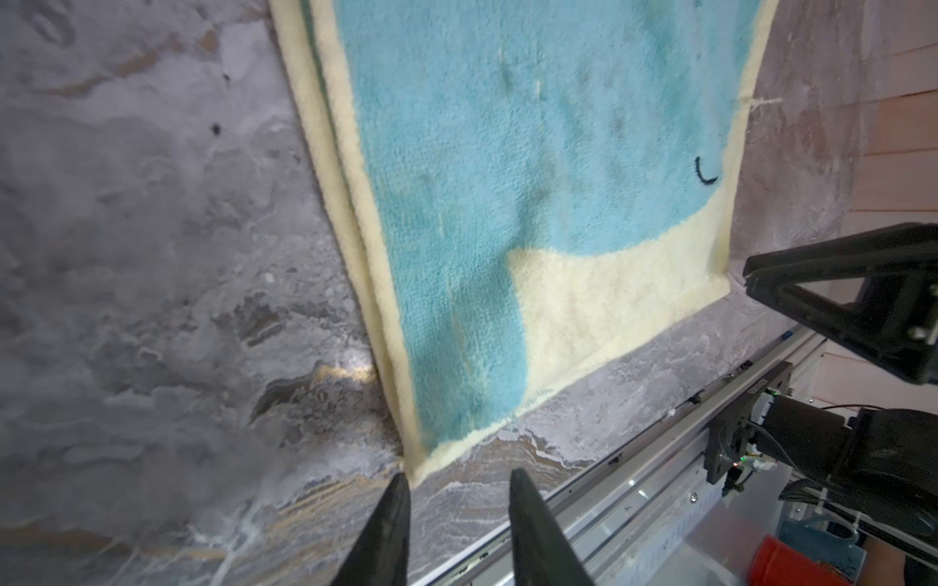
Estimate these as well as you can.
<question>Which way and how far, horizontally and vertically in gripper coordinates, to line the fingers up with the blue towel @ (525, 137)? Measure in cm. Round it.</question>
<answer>2 right, then 8 up</answer>
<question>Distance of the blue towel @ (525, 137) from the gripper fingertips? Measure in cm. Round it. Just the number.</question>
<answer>11</answer>
